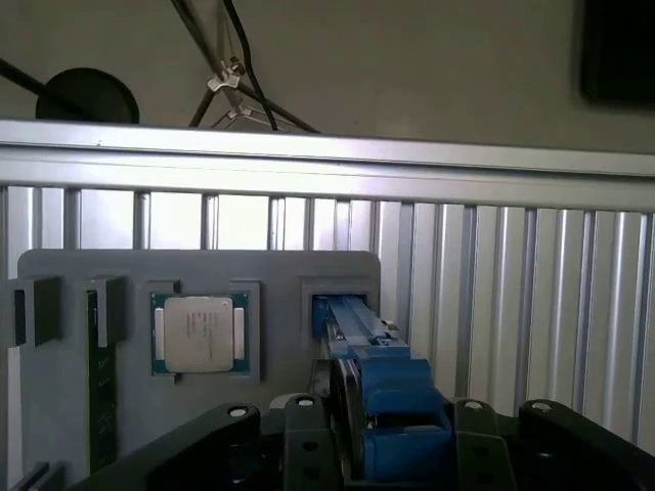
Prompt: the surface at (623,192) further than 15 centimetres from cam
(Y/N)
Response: Y

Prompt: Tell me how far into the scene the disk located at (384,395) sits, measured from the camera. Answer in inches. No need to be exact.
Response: 4 inches

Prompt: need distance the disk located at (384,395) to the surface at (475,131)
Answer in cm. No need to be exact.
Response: 116 centimetres

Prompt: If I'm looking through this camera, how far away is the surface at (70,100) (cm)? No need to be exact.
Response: 91 centimetres

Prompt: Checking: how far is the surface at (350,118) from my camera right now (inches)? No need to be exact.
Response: 43 inches

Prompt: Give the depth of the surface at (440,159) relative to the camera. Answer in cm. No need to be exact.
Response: 26 centimetres

